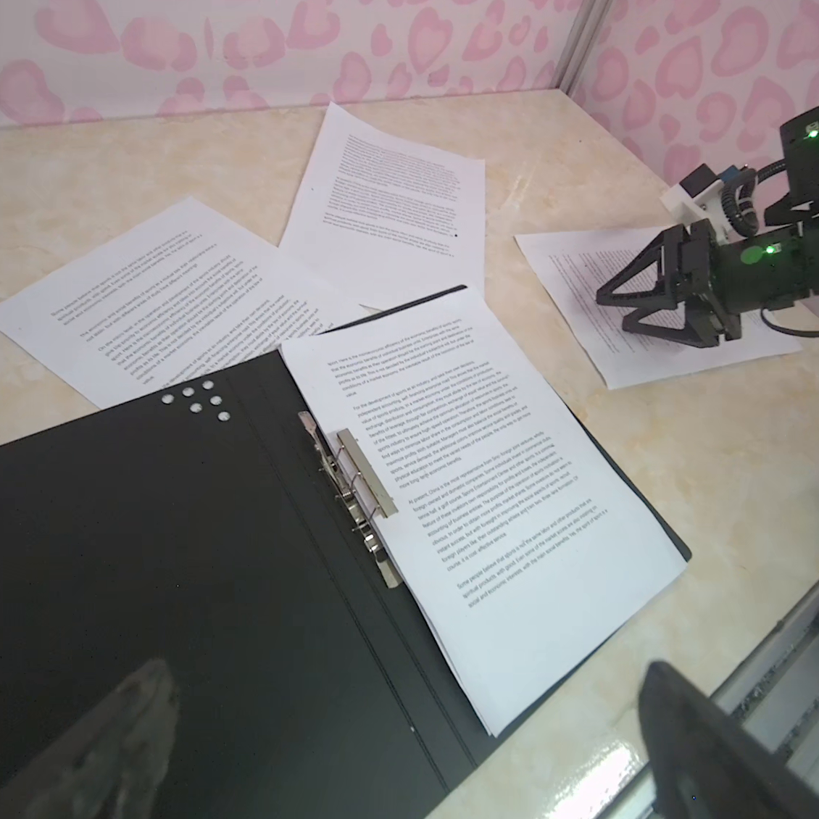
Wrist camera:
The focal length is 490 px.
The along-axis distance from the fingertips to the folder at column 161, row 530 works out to 0.185 m.
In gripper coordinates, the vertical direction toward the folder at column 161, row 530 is down.
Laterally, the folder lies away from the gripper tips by 0.150 m left.
